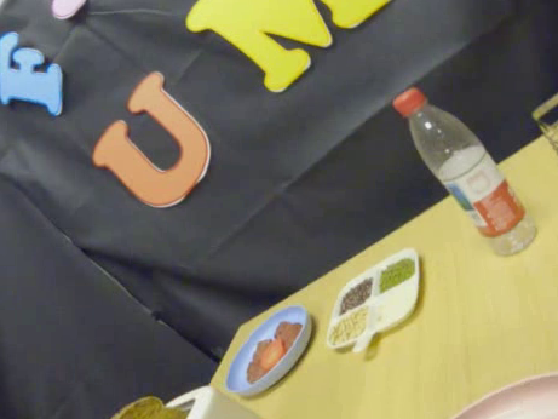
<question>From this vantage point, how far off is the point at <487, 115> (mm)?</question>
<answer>669</answer>
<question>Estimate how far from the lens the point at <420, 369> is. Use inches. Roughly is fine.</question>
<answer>14</answer>
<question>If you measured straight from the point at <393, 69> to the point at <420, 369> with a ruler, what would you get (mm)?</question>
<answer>615</answer>
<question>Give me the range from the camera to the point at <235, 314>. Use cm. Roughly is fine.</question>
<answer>103</answer>
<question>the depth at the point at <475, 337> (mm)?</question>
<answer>345</answer>
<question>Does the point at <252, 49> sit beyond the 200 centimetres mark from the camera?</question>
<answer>no</answer>
